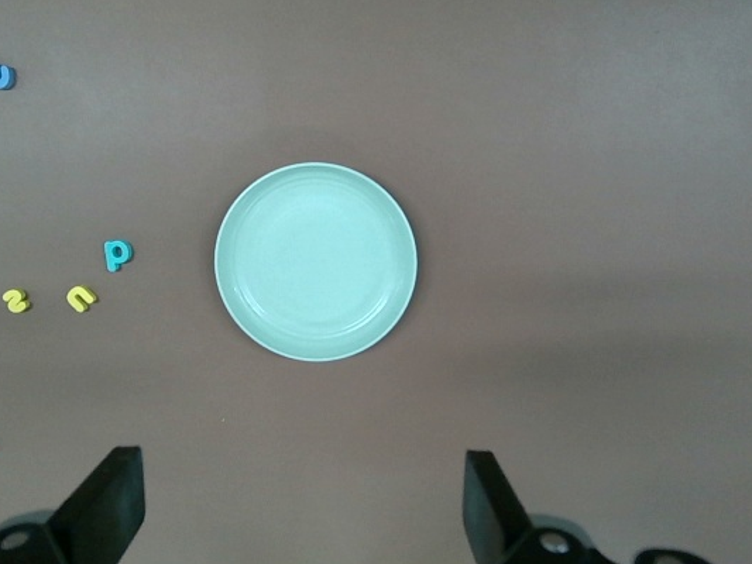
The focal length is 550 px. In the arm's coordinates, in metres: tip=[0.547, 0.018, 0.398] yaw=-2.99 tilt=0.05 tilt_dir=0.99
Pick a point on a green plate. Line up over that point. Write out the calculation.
Green plate: at (316, 261)
Spot straight below the gripper: (343, 263)
Error right in the image ~ -0.027 m
Error up in the image ~ 0.002 m
Image right, in the arm's axes = (cos(yaw), sin(yaw)) = (cos(-2.99), sin(-2.99)) = (-0.989, -0.151)
Image up, in the arm's axes = (-sin(yaw), cos(yaw)) = (0.151, -0.989)
Move = error right * image right + error up * image up = -0.027 * (-0.989, -0.151) + 0.002 * (0.151, -0.989) = (0.027, 0.002) m
New position = tip + move = (0.547, 0.018) + (0.027, 0.002) = (0.574, 0.020) m
Length of the move = sqrt(0.027**2 + 0.002**2) = 0.027 m
Lined up before the move (within 0.02 m)? 0.027 >= 0.02, so no
